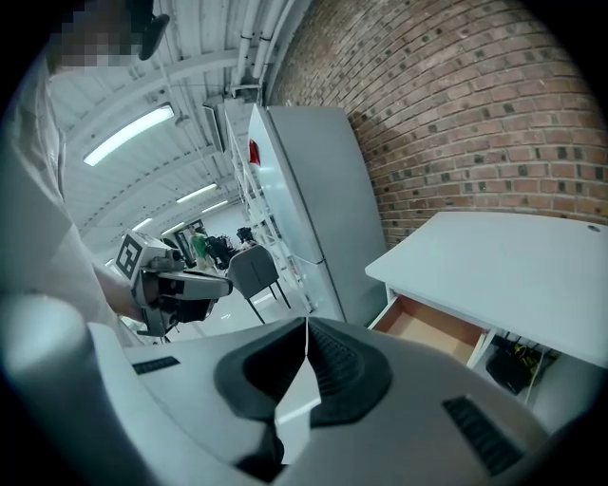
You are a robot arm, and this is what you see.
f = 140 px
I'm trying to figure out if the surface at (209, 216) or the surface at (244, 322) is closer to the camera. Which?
The surface at (244, 322)

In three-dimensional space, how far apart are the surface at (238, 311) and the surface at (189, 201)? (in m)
Approx. 3.63 m

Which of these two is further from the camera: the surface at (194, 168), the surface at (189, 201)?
The surface at (189, 201)

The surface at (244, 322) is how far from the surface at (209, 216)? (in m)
Approx. 3.37 m

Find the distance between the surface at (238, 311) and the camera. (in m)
Approx. 1.82 m

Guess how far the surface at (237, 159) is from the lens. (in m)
Approx. 1.65 m

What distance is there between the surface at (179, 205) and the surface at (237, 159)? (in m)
Approx. 3.21 m

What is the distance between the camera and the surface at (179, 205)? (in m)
Approx. 3.30 m

